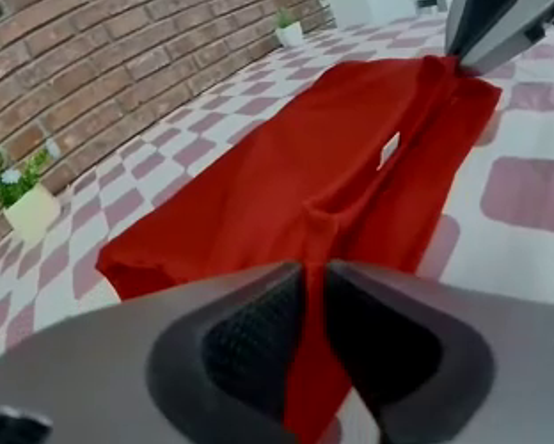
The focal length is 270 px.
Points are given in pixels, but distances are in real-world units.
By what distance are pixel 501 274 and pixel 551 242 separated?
3.8cm

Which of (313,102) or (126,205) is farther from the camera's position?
(126,205)

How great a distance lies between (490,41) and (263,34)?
0.823 metres

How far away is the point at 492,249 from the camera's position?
0.445 ft

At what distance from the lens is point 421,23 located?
1.459 ft

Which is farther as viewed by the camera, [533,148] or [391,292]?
[533,148]

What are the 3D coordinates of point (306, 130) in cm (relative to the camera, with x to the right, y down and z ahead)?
(3.0, -9.3, 26.4)

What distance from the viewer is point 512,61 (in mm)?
227

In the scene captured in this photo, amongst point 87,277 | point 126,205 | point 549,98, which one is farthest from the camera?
point 126,205

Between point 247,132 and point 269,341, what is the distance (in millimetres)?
349

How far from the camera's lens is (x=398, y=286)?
0.085 m

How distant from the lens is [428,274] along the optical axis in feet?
0.489

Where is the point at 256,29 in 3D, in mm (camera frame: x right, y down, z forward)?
(-84, -620, 725)

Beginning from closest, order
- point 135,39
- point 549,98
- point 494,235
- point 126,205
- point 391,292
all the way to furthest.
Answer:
point 391,292, point 494,235, point 549,98, point 126,205, point 135,39

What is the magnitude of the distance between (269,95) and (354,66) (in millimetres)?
218

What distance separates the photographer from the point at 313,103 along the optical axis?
0.296m

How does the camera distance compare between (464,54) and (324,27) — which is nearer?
(464,54)

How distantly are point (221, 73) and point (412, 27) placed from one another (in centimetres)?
56.6

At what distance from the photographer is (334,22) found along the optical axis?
2.963 feet

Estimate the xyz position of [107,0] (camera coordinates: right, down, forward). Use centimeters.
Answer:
(-44.8, -49.9, 46.0)

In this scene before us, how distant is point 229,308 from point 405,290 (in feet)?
0.173

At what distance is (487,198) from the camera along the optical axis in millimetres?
156

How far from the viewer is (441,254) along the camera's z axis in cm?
15.1
